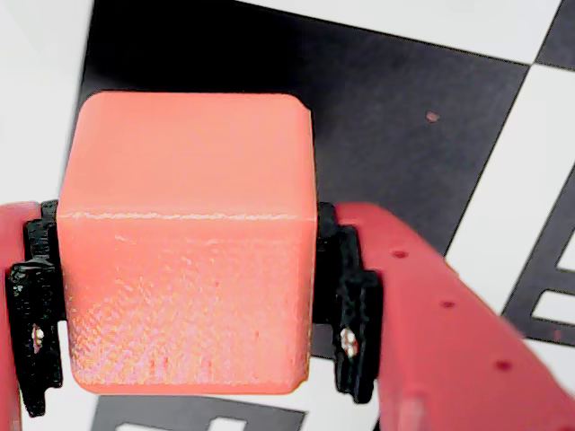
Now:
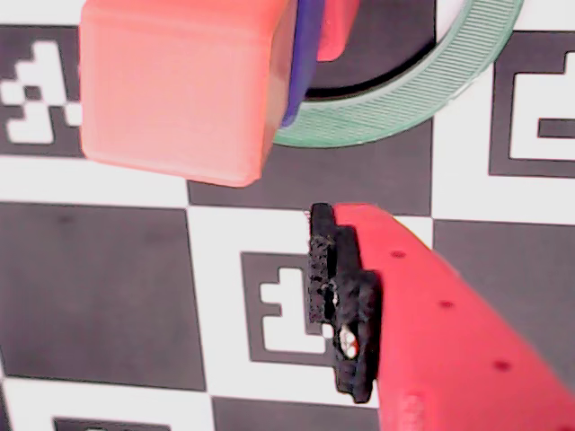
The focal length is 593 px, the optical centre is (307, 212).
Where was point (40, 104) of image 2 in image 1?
out of view
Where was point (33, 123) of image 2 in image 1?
out of view
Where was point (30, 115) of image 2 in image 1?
out of view
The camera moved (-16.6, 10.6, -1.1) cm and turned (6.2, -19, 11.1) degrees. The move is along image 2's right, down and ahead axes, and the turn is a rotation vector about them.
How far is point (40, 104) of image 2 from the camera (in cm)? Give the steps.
In image 1: out of view, so can't triangulate
Depth ≈ 23.4 cm
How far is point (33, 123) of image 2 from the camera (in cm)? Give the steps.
In image 1: out of view, so can't triangulate
Depth ≈ 23.8 cm
